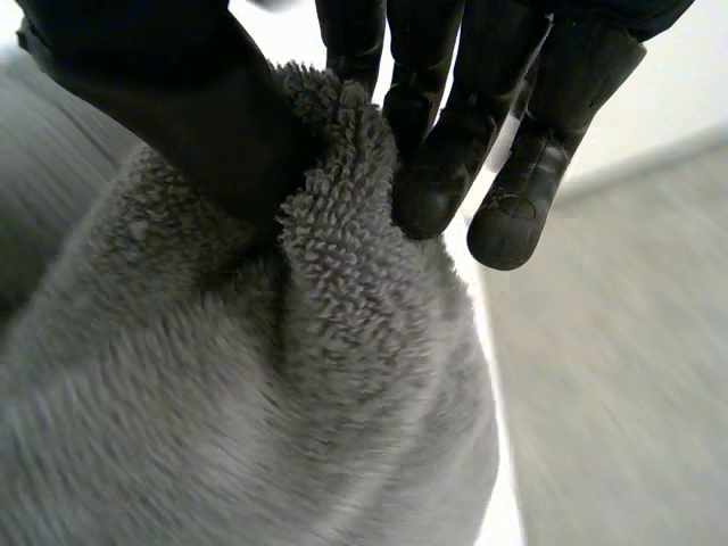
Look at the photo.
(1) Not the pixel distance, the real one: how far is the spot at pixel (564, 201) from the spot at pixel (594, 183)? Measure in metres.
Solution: Approx. 0.058m.
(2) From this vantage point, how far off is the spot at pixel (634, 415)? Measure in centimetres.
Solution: Approx. 57.3cm.
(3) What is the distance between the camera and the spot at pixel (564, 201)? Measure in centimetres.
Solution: Approx. 82.0cm.
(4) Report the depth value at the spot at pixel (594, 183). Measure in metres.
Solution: Approx. 0.801m.
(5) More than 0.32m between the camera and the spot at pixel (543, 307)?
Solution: Yes.
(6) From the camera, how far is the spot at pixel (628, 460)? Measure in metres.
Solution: Approx. 0.550m.
